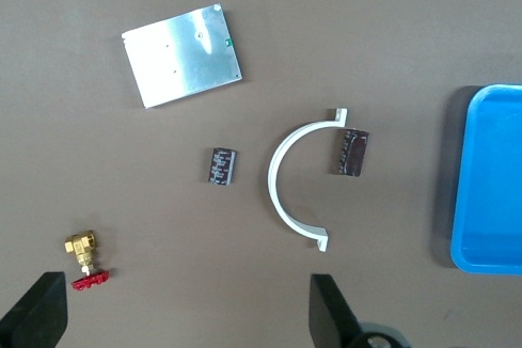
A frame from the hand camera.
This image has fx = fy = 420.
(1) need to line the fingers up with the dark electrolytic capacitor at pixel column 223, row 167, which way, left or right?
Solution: right
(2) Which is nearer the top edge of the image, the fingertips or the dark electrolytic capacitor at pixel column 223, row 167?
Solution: the dark electrolytic capacitor at pixel column 223, row 167
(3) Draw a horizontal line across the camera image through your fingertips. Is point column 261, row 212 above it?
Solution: yes
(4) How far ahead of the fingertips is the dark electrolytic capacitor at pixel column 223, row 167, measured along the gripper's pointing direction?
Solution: about 15.4 in
